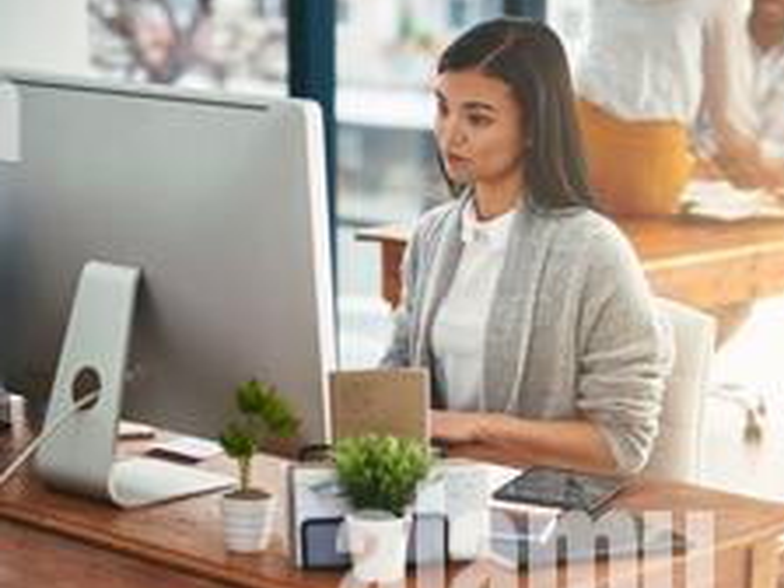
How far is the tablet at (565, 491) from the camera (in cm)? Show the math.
Edge pixels: (504, 483), (616, 499)
Real size ≈ 14.2 cm
Apparent size = √((616 - 504)² + (499 - 483)²) = 113 px
Focal length ≈ 2260 px
Distance from the camera = focal length · real size / apparent size = 2260 · 14.2 / 113 = 284.0 cm
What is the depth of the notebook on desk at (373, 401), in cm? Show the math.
Edge pixels: (329, 405), (430, 405)
Real size ≈ 11.8 cm
Apparent size = 430 - 329 = 101 px
Distance from the camera = focal length · real size / apparent size = 2260 · 11.8 / 101 = 264.0 cm
